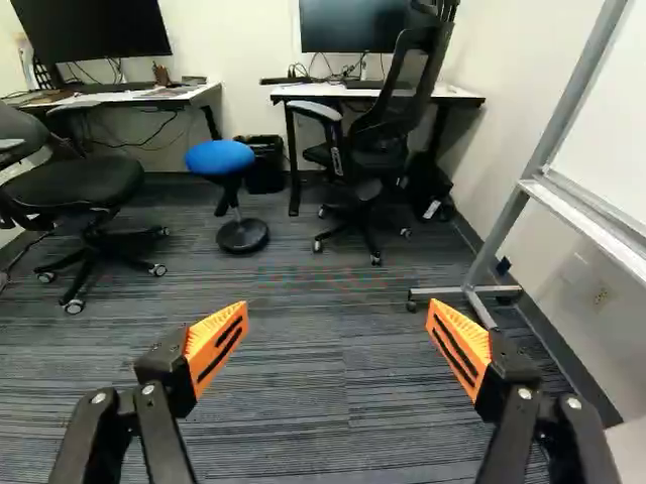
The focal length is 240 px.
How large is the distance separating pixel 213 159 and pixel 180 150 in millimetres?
1265

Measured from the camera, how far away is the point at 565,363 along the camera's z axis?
940 millimetres

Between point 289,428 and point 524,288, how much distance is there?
120.9cm

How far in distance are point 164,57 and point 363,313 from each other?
2113 millimetres

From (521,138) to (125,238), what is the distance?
2300mm

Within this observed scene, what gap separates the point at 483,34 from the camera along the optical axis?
138.7 cm

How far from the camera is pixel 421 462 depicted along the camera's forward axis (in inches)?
29.66

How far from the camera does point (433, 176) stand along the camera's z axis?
5.771ft

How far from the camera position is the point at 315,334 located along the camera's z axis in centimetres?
108.7

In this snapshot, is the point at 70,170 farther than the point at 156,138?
No

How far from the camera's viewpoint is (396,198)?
2.036 metres

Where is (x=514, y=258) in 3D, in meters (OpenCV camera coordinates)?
(0.930, 0.028, 1.214)

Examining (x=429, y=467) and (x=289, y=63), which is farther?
(x=289, y=63)

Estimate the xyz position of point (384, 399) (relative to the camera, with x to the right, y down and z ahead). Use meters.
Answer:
(0.196, 0.545, 0.889)

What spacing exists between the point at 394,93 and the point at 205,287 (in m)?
1.271

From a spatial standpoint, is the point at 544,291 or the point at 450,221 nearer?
the point at 544,291

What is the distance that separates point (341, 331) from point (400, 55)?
3.599 feet

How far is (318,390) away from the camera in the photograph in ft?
2.996

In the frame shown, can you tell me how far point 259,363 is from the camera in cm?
98.5

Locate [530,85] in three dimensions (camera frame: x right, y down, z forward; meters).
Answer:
(0.926, -0.781, 1.092)

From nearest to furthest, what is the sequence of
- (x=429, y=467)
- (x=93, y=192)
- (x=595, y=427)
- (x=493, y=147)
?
(x=595, y=427) < (x=429, y=467) < (x=93, y=192) < (x=493, y=147)

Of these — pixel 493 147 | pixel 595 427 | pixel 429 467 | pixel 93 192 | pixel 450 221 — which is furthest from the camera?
pixel 450 221

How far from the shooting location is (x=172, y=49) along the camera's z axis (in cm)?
158.0
